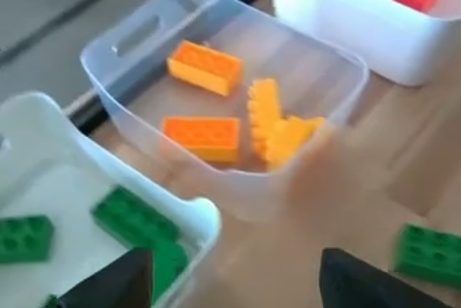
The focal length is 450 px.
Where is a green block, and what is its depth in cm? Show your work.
Position in the image: (11, 239)
Edges: (4, 218), (7, 262)
Span in the image = √((7 - 4)² + (262 - 218)²) = 44 px
True span ≈ 3.5 cm
Depth = focal length × true span / span in the image = 450 × 3.5 / 44 = 35.8 cm
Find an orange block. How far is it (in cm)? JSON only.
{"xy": [207, 134], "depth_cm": 37.9}
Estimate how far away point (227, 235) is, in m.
0.355
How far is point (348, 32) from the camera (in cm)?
42.5
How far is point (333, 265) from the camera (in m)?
0.097
